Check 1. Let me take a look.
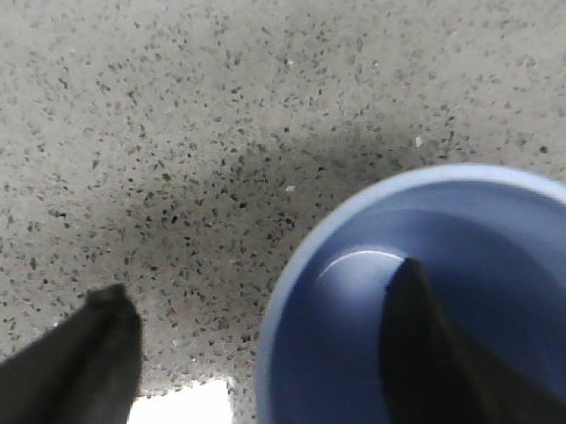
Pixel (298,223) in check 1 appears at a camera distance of 0.21m.
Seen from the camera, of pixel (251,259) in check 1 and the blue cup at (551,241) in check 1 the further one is pixel (251,259) in check 1.
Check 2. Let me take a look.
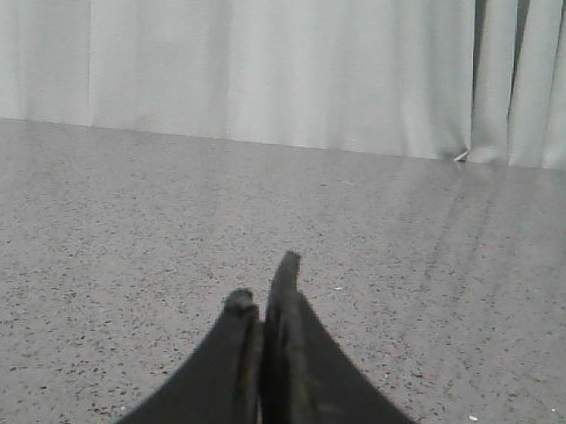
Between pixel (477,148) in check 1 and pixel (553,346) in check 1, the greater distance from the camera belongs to pixel (477,148) in check 1.
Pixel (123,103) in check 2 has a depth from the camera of 0.76m.
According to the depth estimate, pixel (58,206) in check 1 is 0.21m from the camera.
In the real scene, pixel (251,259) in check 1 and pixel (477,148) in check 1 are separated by 0.09m, point to point.
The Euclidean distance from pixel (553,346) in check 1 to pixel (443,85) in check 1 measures 0.11m.
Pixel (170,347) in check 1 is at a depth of 0.21m.
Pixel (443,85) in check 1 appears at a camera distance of 0.22m.
